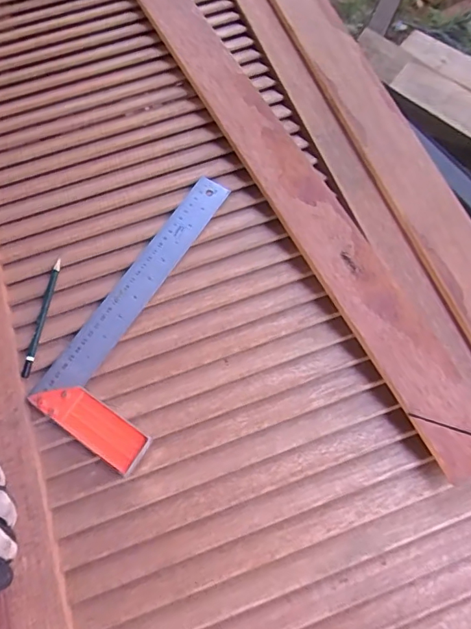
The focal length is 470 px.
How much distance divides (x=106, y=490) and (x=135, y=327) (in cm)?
15.3

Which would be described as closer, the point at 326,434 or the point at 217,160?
the point at 326,434

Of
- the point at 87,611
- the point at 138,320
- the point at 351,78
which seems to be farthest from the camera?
the point at 351,78

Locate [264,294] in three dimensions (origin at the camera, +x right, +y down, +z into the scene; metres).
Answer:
(0.029, -0.023, 0.492)

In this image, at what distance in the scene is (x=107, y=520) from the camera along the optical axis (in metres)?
0.429

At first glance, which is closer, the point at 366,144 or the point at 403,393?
the point at 403,393

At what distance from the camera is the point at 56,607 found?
15.68 inches

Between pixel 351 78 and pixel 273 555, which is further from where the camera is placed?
pixel 351 78

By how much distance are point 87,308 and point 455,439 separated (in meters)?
0.367

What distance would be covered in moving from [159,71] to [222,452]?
0.461 m

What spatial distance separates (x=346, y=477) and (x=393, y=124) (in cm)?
37.0

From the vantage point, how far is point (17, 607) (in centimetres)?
39.3

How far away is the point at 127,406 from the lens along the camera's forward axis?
454 millimetres

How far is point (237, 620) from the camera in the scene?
410 mm

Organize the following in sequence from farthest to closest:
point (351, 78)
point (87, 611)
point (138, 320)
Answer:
point (351, 78), point (138, 320), point (87, 611)

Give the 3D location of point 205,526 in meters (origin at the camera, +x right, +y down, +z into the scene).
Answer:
(-0.027, 0.185, 0.429)

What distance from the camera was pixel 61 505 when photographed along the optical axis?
42.9 cm

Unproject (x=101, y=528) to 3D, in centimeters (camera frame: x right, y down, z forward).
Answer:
(-12.0, 18.8, 42.7)

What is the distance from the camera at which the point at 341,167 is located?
520 millimetres

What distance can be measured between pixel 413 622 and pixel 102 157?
0.553m

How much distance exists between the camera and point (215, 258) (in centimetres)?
50.3

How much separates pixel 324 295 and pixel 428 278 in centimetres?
10.7

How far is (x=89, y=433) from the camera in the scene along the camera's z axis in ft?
1.426
